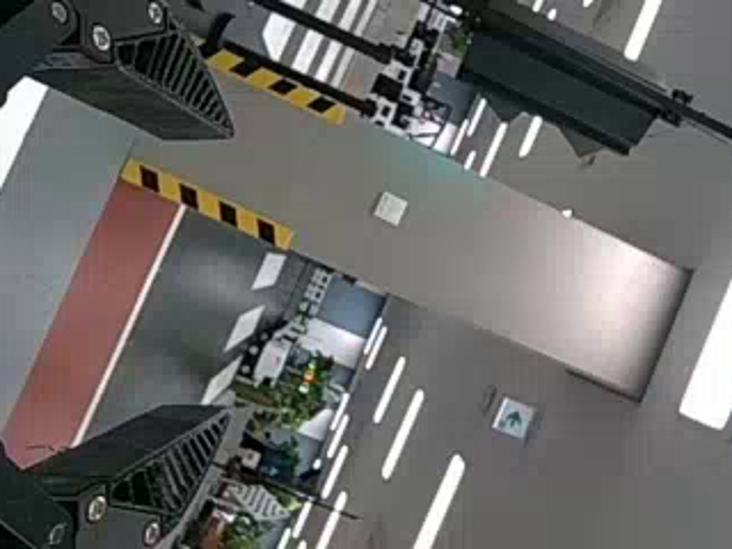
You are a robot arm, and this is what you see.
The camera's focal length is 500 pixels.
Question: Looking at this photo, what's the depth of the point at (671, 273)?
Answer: Roughly 235.4 cm from the viewpoint.

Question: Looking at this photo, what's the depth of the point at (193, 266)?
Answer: Roughly 371.0 cm from the viewpoint.

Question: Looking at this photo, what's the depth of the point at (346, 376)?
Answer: Roughly 789.2 cm from the viewpoint.

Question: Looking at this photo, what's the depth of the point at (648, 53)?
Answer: Roughly 385.5 cm from the viewpoint.

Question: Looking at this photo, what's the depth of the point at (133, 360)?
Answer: Roughly 339.0 cm from the viewpoint.

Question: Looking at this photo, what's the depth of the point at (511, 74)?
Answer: Roughly 167.6 cm from the viewpoint.

